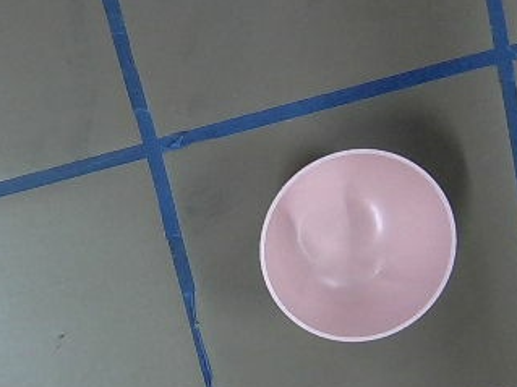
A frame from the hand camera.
Question: How far does the camera sit from the bowl at column 357, row 243 (cm)? Tell me briefly.
Answer: Its depth is about 50.9 cm.

Question: Does a 20 cm opening suffice to grasp the bowl at column 357, row 243 across its width? (yes/no)
Answer: yes

